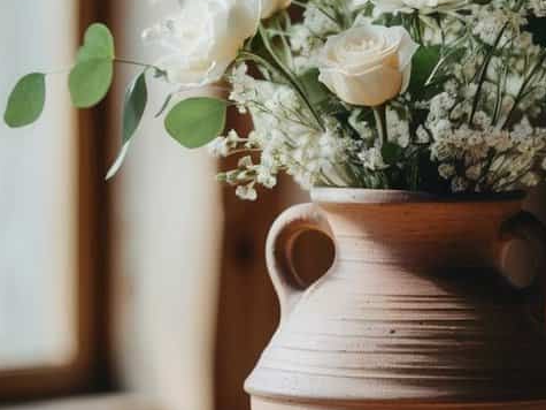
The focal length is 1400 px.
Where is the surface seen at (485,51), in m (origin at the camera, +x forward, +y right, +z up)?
(1.00, 0.15, 0.11)

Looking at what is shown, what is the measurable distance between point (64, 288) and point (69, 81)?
1.18 meters

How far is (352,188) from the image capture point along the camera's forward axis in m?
1.02

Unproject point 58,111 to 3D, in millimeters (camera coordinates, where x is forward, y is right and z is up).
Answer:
(2205, -335, 146)

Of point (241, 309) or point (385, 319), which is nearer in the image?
point (385, 319)

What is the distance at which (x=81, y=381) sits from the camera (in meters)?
2.22

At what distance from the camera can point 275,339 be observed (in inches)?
40.9

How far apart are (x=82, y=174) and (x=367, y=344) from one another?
1308mm

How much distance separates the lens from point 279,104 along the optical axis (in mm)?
1045

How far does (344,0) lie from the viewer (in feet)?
3.52

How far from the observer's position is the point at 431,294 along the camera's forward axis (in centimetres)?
97

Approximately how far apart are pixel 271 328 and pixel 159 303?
0.18 meters

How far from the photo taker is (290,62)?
3.45ft

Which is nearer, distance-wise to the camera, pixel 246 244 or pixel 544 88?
pixel 544 88

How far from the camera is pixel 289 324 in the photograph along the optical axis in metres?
1.02

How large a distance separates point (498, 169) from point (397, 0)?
5.8 inches

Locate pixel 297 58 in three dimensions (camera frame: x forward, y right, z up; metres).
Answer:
(1.05, 0.02, 0.11)

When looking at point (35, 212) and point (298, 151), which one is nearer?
point (298, 151)

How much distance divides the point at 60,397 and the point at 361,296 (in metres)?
1.28

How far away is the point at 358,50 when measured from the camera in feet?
3.14

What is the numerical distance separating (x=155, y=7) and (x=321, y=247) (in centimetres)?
44
